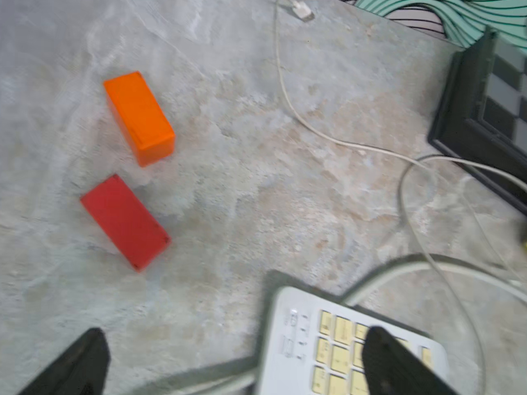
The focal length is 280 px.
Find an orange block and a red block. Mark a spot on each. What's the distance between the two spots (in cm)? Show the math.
Orange block: pixel (148, 132), depth ≈ 19.6 cm
Red block: pixel (137, 235), depth ≈ 18.3 cm
Difference in the image plane ≈ 6.6 cm
Depth difference = 19.6 - 18.3 = 1.3 cm
Distance = √(difference in the image plane² + depth difference²) = √(6.6² + 1.3²) = 6.7 cm
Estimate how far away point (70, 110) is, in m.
0.221
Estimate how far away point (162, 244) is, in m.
0.185
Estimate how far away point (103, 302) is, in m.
0.180
